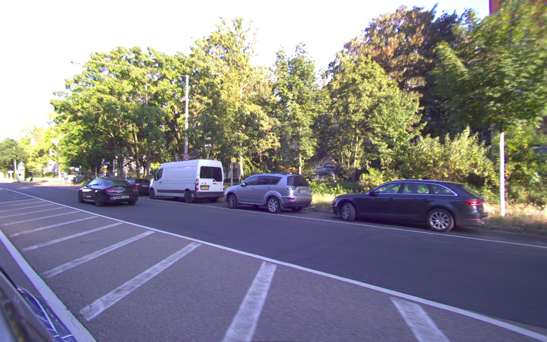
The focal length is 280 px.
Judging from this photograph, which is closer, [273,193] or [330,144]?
[273,193]

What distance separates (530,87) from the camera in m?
7.89

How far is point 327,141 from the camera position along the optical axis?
838 inches

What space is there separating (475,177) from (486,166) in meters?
1.31

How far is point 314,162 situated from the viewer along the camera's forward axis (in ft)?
76.8

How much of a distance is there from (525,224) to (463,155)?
4975 millimetres

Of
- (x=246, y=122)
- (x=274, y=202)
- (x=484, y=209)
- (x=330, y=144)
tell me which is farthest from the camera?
(x=330, y=144)

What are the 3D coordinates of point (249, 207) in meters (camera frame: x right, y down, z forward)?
(-0.91, 1.61, 12.73)

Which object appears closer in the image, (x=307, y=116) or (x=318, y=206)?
(x=318, y=206)

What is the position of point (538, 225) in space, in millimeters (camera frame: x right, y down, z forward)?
(7724, 1545, 8143)

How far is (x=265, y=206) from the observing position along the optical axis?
39.7 ft

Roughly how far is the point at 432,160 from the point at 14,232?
53.4 ft

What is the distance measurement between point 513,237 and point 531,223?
1.55 metres

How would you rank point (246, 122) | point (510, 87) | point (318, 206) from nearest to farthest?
1. point (510, 87)
2. point (318, 206)
3. point (246, 122)

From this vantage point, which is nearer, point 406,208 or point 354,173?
point 406,208

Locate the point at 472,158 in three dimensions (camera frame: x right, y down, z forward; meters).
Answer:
(9.16, -0.52, 12.83)

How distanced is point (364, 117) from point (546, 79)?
385 inches

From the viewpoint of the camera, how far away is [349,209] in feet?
31.7

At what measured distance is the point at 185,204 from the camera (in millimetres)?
16257

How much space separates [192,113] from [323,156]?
13.5 meters

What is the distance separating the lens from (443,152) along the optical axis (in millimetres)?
13105

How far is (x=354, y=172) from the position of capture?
20522mm

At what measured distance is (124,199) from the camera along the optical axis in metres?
12.8
